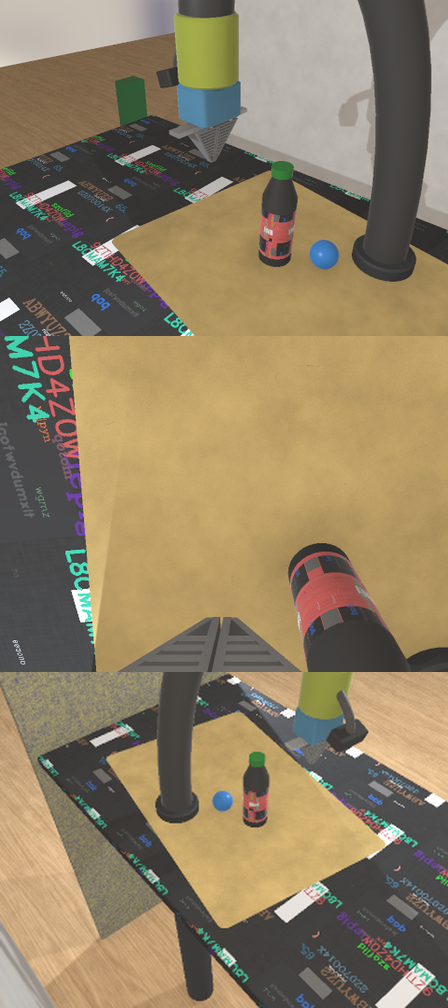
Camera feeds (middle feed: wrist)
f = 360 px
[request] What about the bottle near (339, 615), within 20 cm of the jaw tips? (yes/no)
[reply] yes
